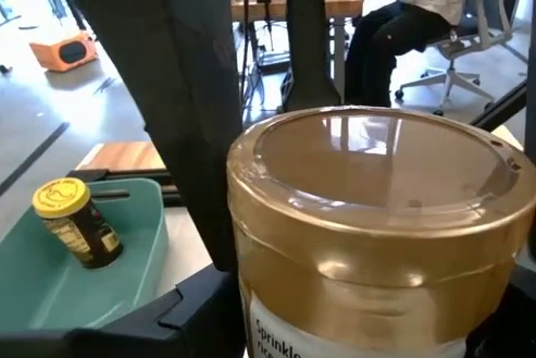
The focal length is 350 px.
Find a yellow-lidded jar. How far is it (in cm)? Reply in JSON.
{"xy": [74, 222], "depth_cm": 36.9}
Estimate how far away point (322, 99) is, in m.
0.399
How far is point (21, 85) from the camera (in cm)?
297.9
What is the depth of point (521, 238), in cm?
6.0
